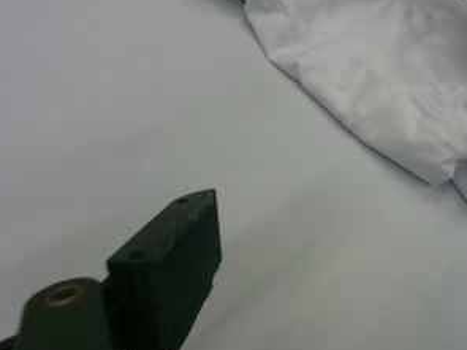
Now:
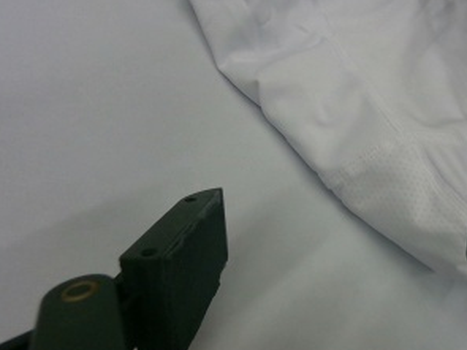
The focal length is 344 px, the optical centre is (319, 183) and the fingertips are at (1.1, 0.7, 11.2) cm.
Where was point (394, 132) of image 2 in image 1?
[390, 87]
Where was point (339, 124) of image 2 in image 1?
[352, 86]
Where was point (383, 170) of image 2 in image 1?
[384, 110]
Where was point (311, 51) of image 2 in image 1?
[330, 45]
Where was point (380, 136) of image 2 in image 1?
[380, 90]
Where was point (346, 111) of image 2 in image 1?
[356, 78]
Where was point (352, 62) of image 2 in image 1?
[358, 50]
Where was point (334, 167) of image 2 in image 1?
[351, 112]
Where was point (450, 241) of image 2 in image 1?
[432, 148]
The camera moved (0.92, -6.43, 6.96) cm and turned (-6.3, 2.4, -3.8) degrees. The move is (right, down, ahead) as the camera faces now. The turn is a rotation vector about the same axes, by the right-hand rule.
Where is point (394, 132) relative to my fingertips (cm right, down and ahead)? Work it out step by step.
Same point in image 1: (390, 87)
Lens distortion: small
With the camera's turn undone = (390, 87) rotated by (6.3, -2.4, 3.8) degrees = (385, 50)
Parallax in y = 50 - 132 = -82 px
Pixels from centre = 50 - 183 = -133 px
Depth = (focal length × move down - pixels from centre × move ahead) / parallax = (344 × (-6.43) - (-133) × 6.96) / (-82) = (-2211.92 - (-925.68)) / (-82) = -1286.24 / (-82) = 15.7 cm
Right of the camera = (x - centre x) × depth / focal length = (394 - 319) × 15.7 / 344 = 3.4 cm
Down from the camera = (y - centre y) × depth / focal length = (132 - 183) × 15.7 / 344 = -2.3 cm
From the fingertips = (right, down, depth) - fingertips = (3.4, -2.3, 15.7) - (1.1, 0.7, 11.2) = (2.3, -3.0, 4.5) cm
Is that point where the fingertips would close? no
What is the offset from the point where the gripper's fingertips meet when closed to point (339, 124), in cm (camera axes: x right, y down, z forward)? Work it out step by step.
Same point in image 1: (352, 86)
Lens distortion: small
With the camera's turn undone = (352, 86) rotated by (6.3, -2.4, 3.8) degrees = (346, 46)
Parallax in y = 46 - 124 = -78 px
Pixels from centre = 46 - 183 = -137 px
Depth = (focal length × move down - pixels from centre × move ahead) / parallax = (344 × (-6.43) - (-137) × 6.96) / (-78) = (-2211.92 - (-953.52)) / (-78) = -1258.4 / (-78) = 16.1 cm
Right of the camera = (x - centre x) × depth / focal length = (339 - 319) × 16.1 / 344 = 0.9 cm
Down from the camera = (y - centre y) × depth / focal length = (124 - 183) × 16.1 / 344 = -2.8 cm
From the fingertips = (right, down, depth) - fingertips = (0.9, -2.8, 16.1) - (1.1, 0.7, 11.2) = (-0.2, -3.5, 4.9) cm
Is that point where the fingertips would close? no
